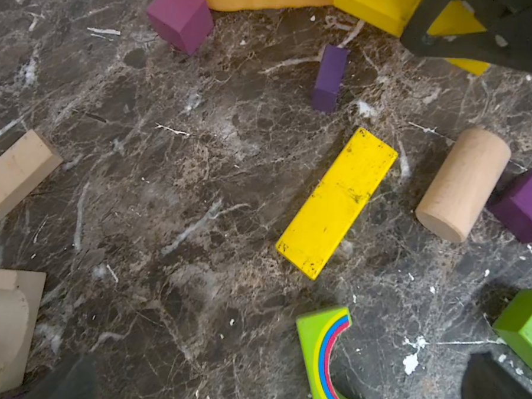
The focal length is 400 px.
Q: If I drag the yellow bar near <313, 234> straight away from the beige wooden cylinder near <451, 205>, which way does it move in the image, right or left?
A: Left.
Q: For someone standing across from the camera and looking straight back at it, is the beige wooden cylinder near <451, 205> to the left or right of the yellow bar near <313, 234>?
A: Left.
